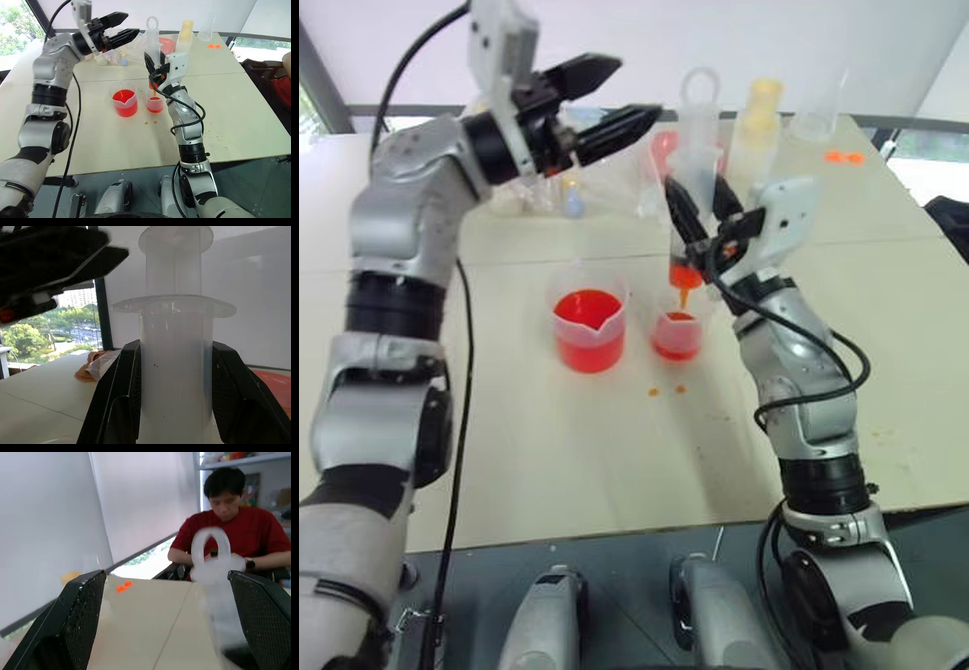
The 3D distance between the red shirt at (229, 525) and the spot at pixel (234, 586) comes to 39.8 in.
Of the spot at pixel (273, 665) and the red shirt at (229, 525), the shallower in depth is the spot at pixel (273, 665).
The real-world distance between the spot at pixel (220, 453) and the spot at pixel (273, 665) is approximately 62.8 in.
Of the spot at pixel (247, 517) and the spot at pixel (234, 586), the more distant from the viewpoint is the spot at pixel (247, 517).
The camera sees the spot at pixel (220, 453) at a depth of 53.8 in.
